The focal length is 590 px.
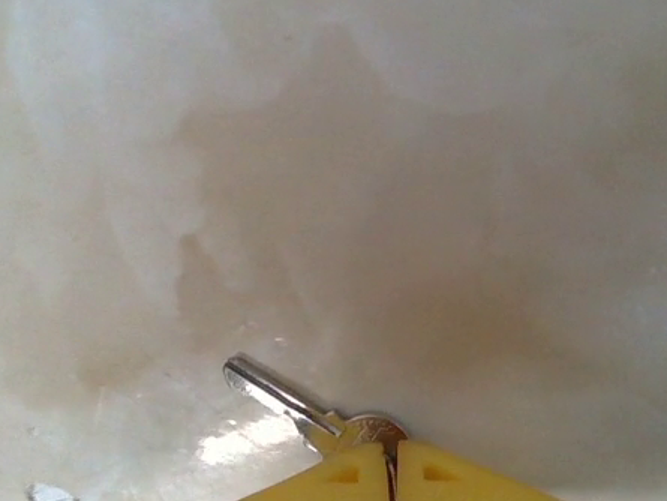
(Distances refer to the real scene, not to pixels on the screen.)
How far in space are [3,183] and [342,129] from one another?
2.15 inches

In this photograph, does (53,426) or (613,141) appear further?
(53,426)

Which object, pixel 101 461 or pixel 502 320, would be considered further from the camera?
pixel 101 461

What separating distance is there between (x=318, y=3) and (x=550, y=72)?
0.105 feet

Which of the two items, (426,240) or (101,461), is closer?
(426,240)

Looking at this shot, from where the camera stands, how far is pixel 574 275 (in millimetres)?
81

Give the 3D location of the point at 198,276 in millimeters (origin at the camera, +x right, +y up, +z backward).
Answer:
(-21, -4, -93)

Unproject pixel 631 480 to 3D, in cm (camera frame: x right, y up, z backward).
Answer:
(4.6, -3.6, -8.8)

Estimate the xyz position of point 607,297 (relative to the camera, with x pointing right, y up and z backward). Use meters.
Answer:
(0.039, -0.007, -0.081)

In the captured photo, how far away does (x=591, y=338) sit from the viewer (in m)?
0.083

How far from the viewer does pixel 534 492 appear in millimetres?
72

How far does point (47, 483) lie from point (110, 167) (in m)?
0.062

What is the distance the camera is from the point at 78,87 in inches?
3.50

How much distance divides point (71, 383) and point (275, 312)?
4.0 cm

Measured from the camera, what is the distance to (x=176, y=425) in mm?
102

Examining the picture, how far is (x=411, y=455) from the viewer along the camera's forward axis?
0.084m

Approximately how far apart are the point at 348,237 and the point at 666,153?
1.76 inches

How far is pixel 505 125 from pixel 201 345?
0.058 m

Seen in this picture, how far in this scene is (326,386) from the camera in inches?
3.71

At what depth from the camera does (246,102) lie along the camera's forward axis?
0.084m

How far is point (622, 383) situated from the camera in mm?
84
